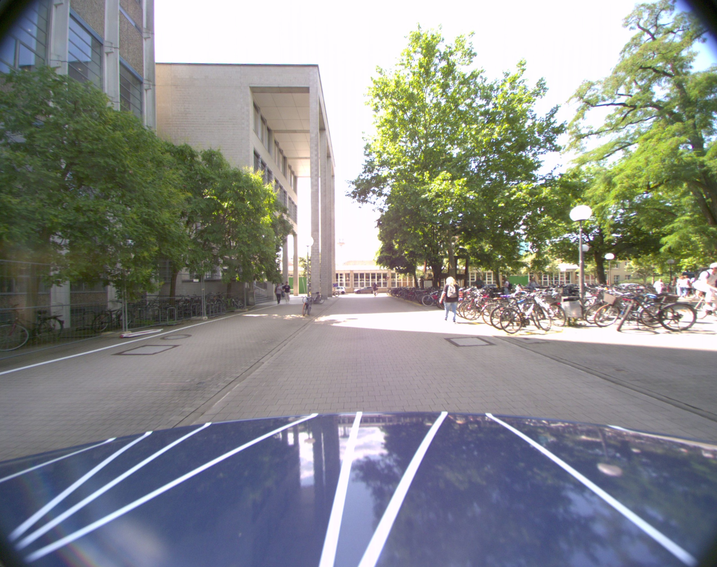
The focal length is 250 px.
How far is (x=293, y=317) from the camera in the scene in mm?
12511

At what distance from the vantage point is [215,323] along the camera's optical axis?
1076 centimetres

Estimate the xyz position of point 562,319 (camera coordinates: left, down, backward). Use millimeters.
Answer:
(-6062, 974, -7521)

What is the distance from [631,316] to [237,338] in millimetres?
11023

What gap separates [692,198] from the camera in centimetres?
2031

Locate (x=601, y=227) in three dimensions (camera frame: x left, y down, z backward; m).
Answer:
(-28.74, -6.95, -29.97)

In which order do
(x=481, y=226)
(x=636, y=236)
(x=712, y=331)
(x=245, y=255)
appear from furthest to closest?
(x=636, y=236) > (x=481, y=226) > (x=245, y=255) > (x=712, y=331)

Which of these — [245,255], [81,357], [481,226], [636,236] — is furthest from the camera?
[636,236]

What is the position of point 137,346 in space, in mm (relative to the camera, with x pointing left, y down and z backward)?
(6020, 1637, -6821)

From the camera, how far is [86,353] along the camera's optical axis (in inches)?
241

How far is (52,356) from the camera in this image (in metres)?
5.93

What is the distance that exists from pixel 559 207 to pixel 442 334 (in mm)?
11883

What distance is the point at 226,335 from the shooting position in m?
8.32

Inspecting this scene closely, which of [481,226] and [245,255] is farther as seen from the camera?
[481,226]

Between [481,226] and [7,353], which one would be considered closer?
[7,353]

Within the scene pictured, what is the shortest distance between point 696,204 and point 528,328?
28.4 metres

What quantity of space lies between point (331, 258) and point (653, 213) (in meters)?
30.7

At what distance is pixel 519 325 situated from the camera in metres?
6.84

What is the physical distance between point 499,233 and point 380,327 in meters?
17.0

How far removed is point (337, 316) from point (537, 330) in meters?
8.54

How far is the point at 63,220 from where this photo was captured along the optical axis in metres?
5.54

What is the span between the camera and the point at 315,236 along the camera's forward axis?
1991cm

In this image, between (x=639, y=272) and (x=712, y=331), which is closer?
(x=712, y=331)
